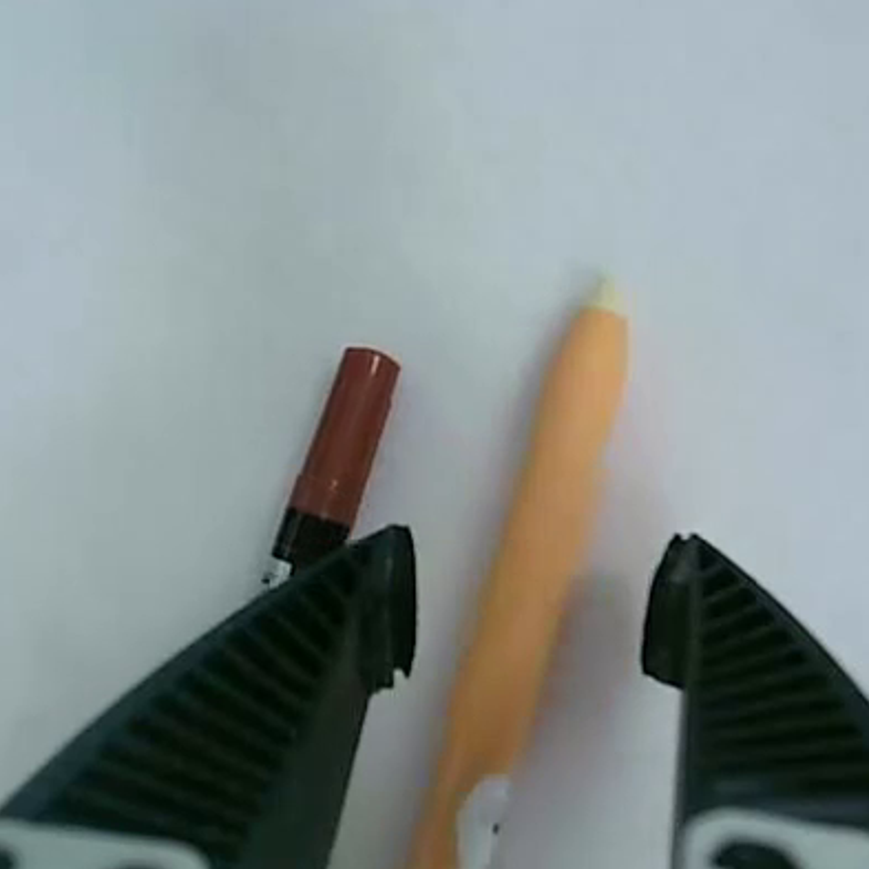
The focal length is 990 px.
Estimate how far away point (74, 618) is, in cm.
16.7
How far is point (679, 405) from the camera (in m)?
0.153
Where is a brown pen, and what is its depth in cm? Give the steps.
Location: (337, 438)
Edges: (308, 449), (371, 470)
Size in the image = sqrt((371 - 308)**2 + (470 - 449)**2) = 66 px
Actual size ~ 1.0 cm
Distance = focal length * actual size / size in the image = 990 * 1.0 / 66 = 15.0 cm
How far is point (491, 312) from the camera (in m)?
0.163
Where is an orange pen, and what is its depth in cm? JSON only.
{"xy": [556, 465], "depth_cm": 15.0}
